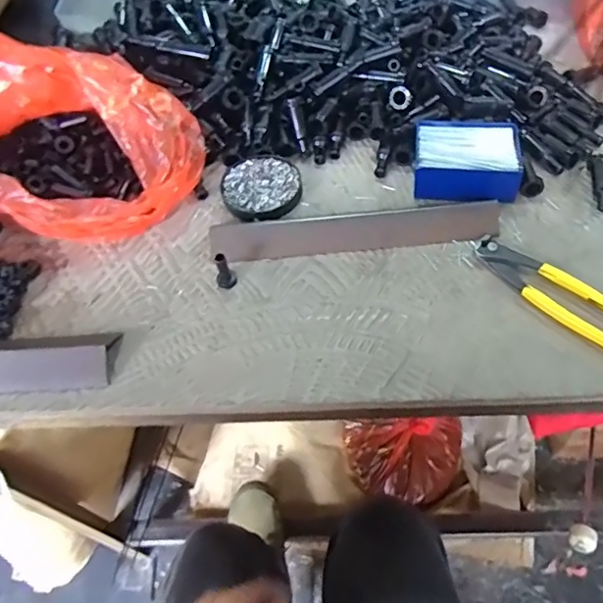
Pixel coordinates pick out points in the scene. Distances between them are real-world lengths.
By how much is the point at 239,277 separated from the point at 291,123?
0.653 ft

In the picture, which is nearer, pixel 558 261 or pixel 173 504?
pixel 558 261

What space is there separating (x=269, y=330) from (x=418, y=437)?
693 millimetres

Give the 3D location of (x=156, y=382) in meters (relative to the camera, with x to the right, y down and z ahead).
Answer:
(-0.119, 0.065, 0.497)

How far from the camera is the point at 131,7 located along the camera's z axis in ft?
2.32

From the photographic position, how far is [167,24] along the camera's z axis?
28.04 inches

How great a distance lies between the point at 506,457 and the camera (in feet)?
3.82

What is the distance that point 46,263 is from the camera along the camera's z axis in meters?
0.58

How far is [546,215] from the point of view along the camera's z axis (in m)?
0.55

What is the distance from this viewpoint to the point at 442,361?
18.51 inches

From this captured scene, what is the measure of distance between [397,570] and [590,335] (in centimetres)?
31.0

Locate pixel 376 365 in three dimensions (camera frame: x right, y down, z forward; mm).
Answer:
(65, 53, 478)

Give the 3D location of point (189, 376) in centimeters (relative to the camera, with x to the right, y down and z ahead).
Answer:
(-9.2, 6.1, 49.7)

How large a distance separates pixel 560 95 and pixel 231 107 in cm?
39.8

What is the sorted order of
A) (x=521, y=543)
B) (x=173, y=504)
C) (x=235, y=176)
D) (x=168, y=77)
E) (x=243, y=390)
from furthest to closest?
(x=173, y=504) → (x=521, y=543) → (x=168, y=77) → (x=235, y=176) → (x=243, y=390)

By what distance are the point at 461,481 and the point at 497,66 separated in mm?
840

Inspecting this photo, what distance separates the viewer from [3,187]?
552 mm

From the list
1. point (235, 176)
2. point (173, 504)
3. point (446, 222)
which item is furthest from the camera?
point (173, 504)

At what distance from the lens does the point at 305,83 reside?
613mm

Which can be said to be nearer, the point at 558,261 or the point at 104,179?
the point at 558,261

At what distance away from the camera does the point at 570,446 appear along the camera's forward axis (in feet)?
3.63

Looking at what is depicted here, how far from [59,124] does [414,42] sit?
0.42 metres

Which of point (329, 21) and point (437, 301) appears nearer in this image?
point (437, 301)
